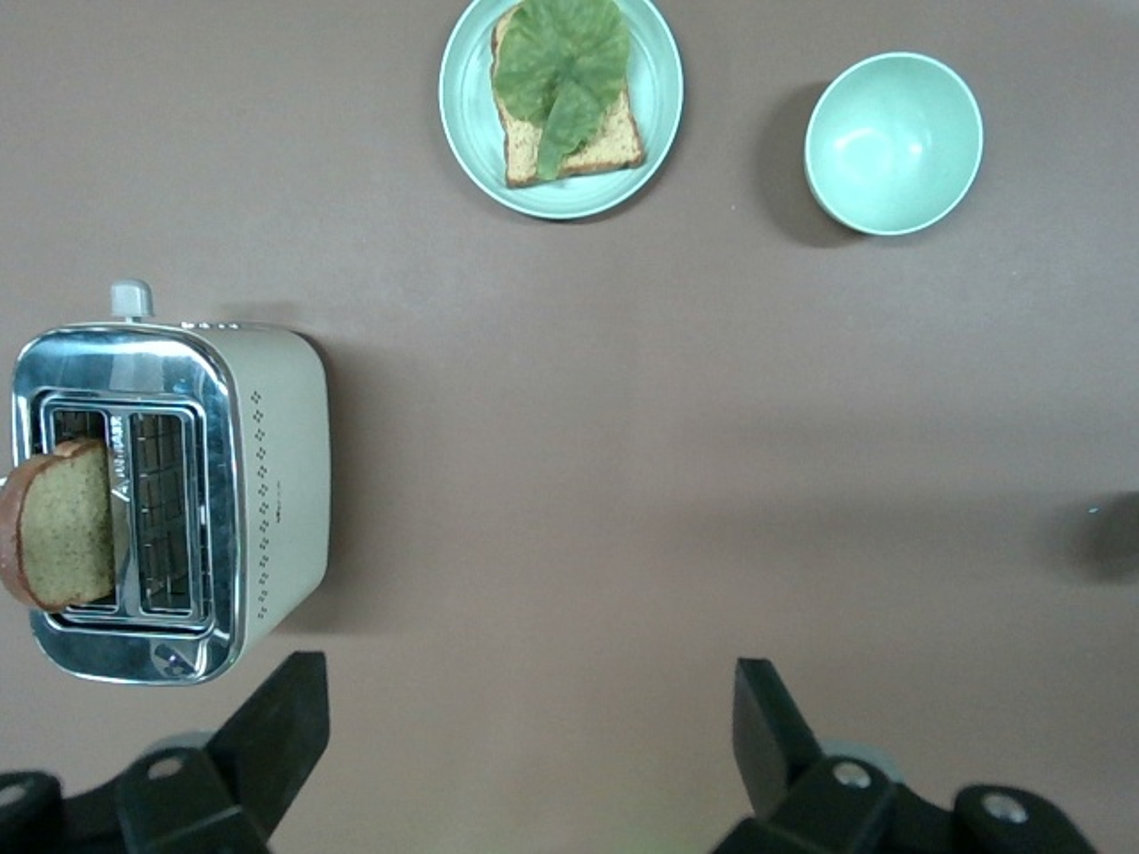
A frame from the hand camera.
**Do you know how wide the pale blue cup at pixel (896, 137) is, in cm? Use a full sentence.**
Side to side, the width of the pale blue cup at pixel (896, 137) is about 13.1 cm.

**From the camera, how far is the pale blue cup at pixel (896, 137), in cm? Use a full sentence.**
The pale blue cup at pixel (896, 137) has a depth from the camera of 56.0 cm.

